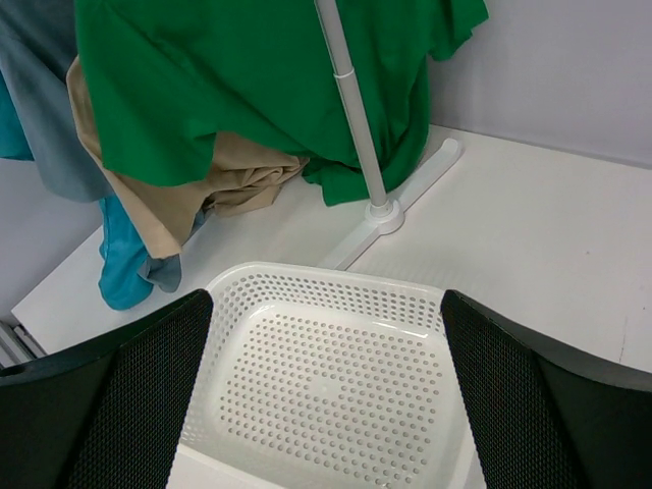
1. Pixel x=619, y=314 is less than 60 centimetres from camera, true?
Yes.
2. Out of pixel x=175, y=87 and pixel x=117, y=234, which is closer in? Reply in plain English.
Pixel x=175, y=87 is nearer the lens.
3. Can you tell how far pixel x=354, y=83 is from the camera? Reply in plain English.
Close to 44.4 centimetres.
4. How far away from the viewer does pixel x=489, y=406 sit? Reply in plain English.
It's about 10.5 centimetres away.
